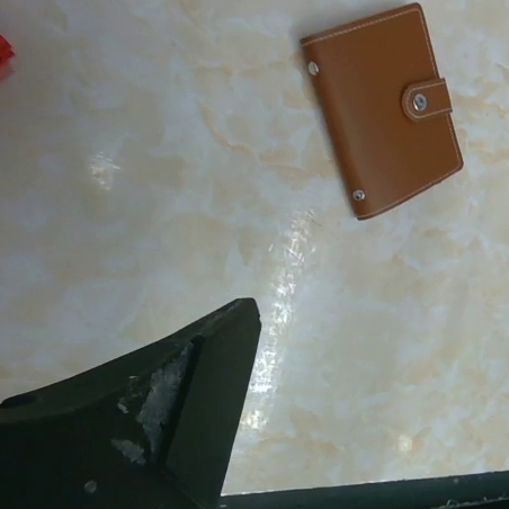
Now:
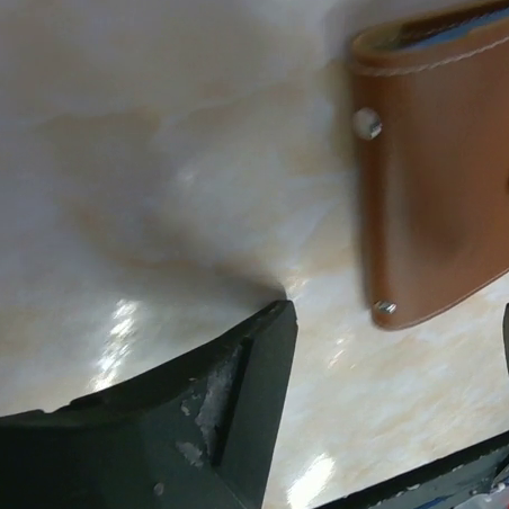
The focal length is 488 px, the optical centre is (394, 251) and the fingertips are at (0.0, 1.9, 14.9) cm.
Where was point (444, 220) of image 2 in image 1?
[372, 123]
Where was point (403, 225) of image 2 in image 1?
[350, 122]
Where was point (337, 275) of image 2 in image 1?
[328, 180]
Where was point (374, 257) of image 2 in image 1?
[341, 156]
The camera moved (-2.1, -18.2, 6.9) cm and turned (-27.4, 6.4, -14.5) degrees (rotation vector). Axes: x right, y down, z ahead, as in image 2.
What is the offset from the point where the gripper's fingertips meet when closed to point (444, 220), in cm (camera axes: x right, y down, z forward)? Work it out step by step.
In image 1: (372, 123)
Lens distortion: small
Corrected for the turn = (372, 123) rotated by (27.4, -6.4, 14.5) degrees = (381, -200)
Shift in y = -200 - 220 = -420 px
Pixels from centre = -200 - 251 = -451 px
Depth = (focal length * move down - pixels from centre * move ahead) / shift = (488 * (-18.2) - (-451) * 6.9) / (-420) = (-8881.6 - (-3111.9)) / (-420) = -5769.7 / (-420) = 13.7 cm
Right of the camera = (x - centre x) * depth / focal length = (444 - 394) * 13.7 / 488 = 1.4 cm
Down from the camera = (y - centre y) * depth / focal length = (220 - 251) * 13.7 / 488 = -0.9 cm
Offset = (right, down, depth) - fingertips = (1.4, -0.9, 13.7) - (0.0, 1.9, 14.9) = (1.4, -2.8, -1.2) cm
Is that point where the fingertips would close? no
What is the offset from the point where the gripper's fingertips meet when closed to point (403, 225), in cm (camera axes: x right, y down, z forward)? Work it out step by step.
In image 1: (350, 122)
Lens distortion: small
Corrected for the turn = (350, 122) rotated by (27.4, -6.4, 14.5) degrees = (353, -213)
Shift in y = -213 - 225 = -438 px
Pixels from centre = -213 - 251 = -464 px
Depth = (focal length * move down - pixels from centre * move ahead) / shift = (488 * (-18.2) - (-464) * 6.9) / (-438) = (-8881.6 - (-3201.6)) / (-438) = -5680 / (-438) = 13.0 cm
Right of the camera = (x - centre x) * depth / focal length = (403 - 394) * 13.0 / 488 = 0.2 cm
Down from the camera = (y - centre y) * depth / focal length = (225 - 251) * 13.0 / 488 = -0.7 cm
Offset = (right, down, depth) - fingertips = (0.2, -0.7, 13.0) - (0.0, 1.9, 14.9) = (0.2, -2.6, -1.9) cm
Is that point where the fingertips would close? no
